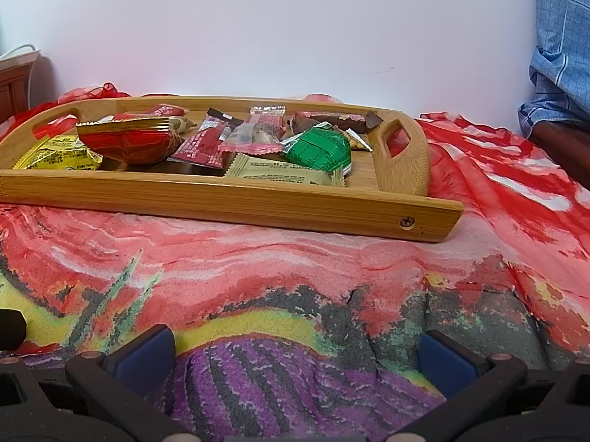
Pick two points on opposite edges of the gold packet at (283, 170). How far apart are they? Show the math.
Physical size: about 7.4 cm
Opposite edges: (231, 165), (343, 177)
Size in pixels = sqrt((343 - 231)^2 + (177 - 165)^2) = 113 px
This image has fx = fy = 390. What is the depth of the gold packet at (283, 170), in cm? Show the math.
Distance = focal length * physical size / size in pixels = 390 * 7.4 / 113 = 25.5 cm
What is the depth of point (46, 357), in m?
0.14
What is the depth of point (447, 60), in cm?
57.9
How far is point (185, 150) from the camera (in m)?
0.25
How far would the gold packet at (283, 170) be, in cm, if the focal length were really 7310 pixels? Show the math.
Distance = focal length * physical size / size in pixels = 7310 * 7.4 / 113 = 478.7 cm
